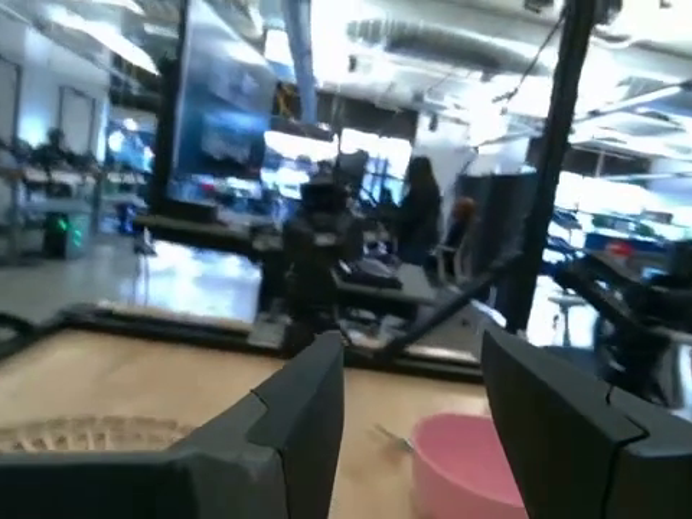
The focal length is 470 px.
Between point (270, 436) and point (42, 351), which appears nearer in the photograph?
point (270, 436)

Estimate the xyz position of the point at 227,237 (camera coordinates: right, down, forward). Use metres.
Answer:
(-0.291, -0.055, 1.166)

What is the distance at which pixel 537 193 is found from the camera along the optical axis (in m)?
0.76

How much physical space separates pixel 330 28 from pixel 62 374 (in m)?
4.50

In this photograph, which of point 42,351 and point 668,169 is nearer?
point 42,351

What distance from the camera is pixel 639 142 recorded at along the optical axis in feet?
15.17

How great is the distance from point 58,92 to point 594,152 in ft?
18.04

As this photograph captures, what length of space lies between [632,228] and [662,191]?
0.47 metres

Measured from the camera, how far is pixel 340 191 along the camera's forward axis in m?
0.62

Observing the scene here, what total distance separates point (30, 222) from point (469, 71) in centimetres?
447.8

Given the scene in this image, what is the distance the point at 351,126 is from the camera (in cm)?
490.4

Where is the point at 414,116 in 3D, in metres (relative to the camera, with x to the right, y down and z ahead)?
(0.723, -1.503, 4.879)

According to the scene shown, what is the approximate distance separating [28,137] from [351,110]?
313.4 centimetres

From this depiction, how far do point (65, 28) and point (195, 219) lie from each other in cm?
473.1

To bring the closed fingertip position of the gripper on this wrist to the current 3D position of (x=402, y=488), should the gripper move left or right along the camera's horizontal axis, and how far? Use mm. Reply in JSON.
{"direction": "right", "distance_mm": 42}

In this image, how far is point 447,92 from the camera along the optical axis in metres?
4.79

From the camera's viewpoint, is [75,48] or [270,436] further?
[75,48]

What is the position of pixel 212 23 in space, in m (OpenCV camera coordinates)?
(-0.341, -0.606, 1.215)

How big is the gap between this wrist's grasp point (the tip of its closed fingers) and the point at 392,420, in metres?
0.53

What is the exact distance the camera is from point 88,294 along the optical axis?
147.36 inches

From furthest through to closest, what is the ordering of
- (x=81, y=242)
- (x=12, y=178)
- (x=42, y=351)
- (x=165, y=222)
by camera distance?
1. (x=81, y=242)
2. (x=12, y=178)
3. (x=165, y=222)
4. (x=42, y=351)

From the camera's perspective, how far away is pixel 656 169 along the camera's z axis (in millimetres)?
4652

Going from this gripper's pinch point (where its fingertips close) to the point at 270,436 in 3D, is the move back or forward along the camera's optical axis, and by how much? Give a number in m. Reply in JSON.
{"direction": "back", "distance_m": 0.047}

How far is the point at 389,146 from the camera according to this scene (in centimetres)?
492.8

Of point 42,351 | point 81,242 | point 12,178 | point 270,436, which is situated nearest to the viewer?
point 270,436

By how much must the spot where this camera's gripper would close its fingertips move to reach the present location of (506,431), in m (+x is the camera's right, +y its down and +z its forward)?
(0.017, 0.014, -0.019)

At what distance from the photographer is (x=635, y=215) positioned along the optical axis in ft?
15.17
